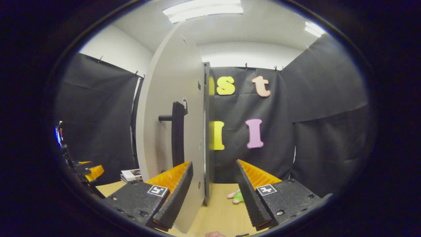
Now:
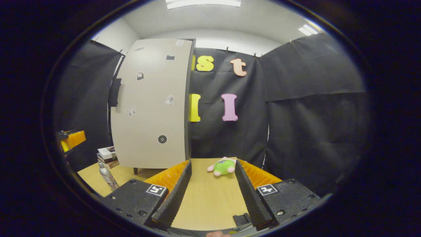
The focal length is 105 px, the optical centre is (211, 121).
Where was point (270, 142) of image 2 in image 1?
[295, 164]
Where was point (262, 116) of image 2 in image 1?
[288, 139]
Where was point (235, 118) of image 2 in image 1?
[261, 144]
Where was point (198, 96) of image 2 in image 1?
[221, 123]
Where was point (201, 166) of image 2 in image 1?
[222, 192]
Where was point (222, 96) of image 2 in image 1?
[246, 122]
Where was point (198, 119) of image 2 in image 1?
[221, 147]
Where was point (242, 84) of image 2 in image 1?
[267, 106]
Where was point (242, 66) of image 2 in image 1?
[265, 85]
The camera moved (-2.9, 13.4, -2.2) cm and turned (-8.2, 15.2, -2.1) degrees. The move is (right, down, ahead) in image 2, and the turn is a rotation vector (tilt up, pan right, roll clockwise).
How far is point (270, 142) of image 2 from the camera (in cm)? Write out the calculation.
In image 1: (295, 164)
Lens distortion: too large to triangulate
Estimated depth ≈ 87.8 cm
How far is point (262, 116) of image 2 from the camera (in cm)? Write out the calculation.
In image 1: (288, 139)
Lens distortion: too large to triangulate
Estimated depth ≈ 89.9 cm
